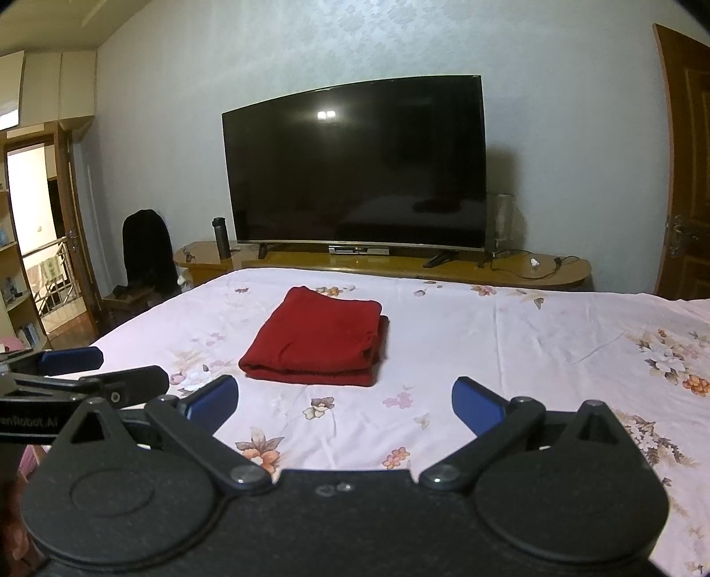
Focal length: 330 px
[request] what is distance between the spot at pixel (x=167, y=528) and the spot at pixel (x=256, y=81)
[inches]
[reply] Approximately 73.4 inches.
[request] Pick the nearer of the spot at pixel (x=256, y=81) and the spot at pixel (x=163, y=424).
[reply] The spot at pixel (x=163, y=424).
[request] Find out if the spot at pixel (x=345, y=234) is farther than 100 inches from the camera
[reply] No.
